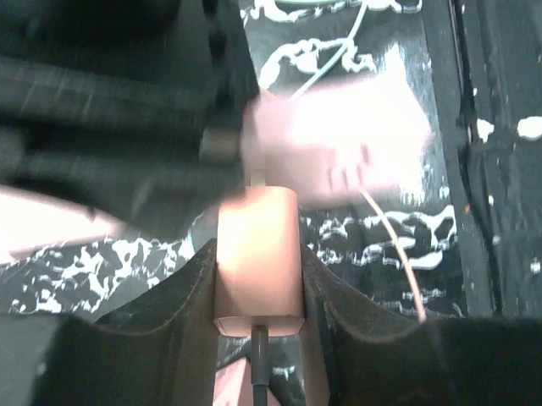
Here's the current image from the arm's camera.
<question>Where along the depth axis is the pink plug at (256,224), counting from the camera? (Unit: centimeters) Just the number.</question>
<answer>12</answer>
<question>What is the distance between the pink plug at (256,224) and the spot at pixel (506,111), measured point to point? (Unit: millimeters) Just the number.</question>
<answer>207</answer>
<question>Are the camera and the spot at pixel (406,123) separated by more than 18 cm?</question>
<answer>no</answer>
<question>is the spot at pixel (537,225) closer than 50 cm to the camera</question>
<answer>yes</answer>
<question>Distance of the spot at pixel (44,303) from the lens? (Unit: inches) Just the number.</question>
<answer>12</answer>
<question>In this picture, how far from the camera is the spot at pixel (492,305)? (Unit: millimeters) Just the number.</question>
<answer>246</answer>
